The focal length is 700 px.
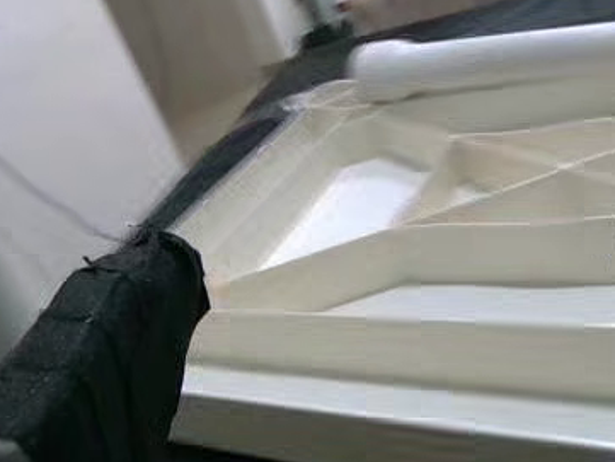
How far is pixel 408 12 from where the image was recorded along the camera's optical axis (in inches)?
42.13

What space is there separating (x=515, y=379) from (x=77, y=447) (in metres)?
0.19

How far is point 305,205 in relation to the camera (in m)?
0.43

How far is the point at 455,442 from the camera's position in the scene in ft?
0.71

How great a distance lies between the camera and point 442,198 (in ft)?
1.26

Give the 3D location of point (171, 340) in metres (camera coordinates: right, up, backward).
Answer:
(-0.017, -0.014, -0.092)

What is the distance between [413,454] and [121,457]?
0.17 metres

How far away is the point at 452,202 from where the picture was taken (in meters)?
0.38

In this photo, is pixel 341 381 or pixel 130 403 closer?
pixel 130 403

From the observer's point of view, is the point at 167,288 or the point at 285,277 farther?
the point at 285,277

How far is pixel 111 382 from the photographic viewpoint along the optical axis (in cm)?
7.6

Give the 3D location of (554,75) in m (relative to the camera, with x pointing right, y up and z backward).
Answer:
(0.141, 0.088, -0.380)

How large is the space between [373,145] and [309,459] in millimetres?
257

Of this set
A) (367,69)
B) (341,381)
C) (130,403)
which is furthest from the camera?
(367,69)

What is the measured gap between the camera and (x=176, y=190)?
1.814 ft

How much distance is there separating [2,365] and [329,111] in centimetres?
45.3

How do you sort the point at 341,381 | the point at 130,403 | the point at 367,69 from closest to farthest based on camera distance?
the point at 130,403 < the point at 341,381 < the point at 367,69

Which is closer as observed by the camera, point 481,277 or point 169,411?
point 169,411

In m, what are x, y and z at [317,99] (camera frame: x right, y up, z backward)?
(0.009, 0.104, -0.549)

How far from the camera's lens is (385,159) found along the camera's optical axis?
461 millimetres

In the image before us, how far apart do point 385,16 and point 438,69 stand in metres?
0.69

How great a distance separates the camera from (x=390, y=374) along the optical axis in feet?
0.87

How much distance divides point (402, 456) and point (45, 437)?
7.30 inches
